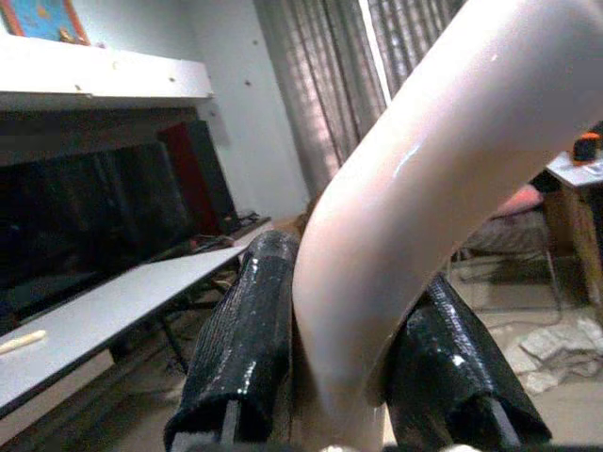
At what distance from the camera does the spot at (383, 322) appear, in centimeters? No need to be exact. About 6 centimeters from the camera.
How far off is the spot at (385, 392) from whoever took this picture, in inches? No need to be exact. Depth: 3 inches.
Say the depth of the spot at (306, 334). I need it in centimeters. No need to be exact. Looks like 7 centimeters.
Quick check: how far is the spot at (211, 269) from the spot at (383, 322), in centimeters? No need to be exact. Estimated: 97 centimeters.
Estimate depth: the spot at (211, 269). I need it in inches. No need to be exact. Around 39 inches.
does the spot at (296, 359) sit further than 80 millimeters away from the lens No
